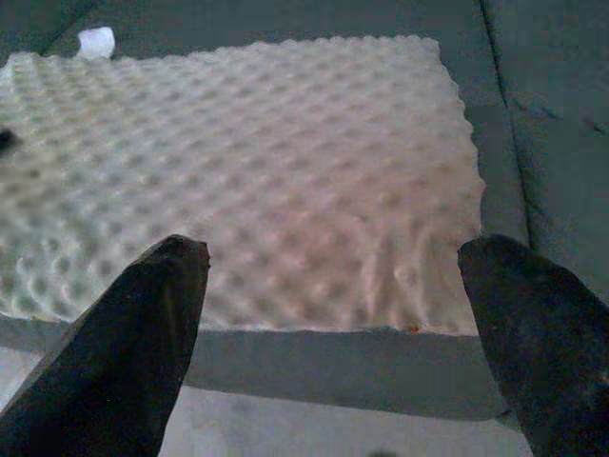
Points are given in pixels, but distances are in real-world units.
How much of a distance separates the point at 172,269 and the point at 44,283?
0.212 m

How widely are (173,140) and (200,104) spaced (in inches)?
1.66

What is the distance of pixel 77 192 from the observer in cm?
25.8

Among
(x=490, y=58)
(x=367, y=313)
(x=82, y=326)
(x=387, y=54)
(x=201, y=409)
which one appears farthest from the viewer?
(x=201, y=409)

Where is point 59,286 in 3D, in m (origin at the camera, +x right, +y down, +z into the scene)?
(-0.150, 0.037, 0.236)

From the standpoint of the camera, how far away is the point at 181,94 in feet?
1.017

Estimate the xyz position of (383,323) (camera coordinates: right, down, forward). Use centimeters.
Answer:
(4.2, 5.3, 21.0)

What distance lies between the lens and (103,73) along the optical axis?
13.54 inches

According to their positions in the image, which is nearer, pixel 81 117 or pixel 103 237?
pixel 103 237

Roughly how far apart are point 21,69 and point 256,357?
332mm

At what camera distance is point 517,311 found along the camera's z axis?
7.5cm

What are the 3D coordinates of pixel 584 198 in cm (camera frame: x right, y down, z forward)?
(21.1, -2.0, 29.5)

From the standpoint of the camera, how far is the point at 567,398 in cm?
6.3

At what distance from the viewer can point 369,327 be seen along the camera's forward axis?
21.4cm

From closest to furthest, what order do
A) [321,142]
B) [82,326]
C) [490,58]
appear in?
[82,326] → [321,142] → [490,58]

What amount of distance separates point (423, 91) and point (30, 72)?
13.36 inches

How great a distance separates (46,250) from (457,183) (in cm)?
25.5

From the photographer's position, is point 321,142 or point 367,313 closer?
point 367,313

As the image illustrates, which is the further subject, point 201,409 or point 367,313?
point 201,409

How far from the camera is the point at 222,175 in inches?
9.92

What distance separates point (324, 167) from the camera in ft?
0.799

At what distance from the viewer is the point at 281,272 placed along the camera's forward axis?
0.710ft
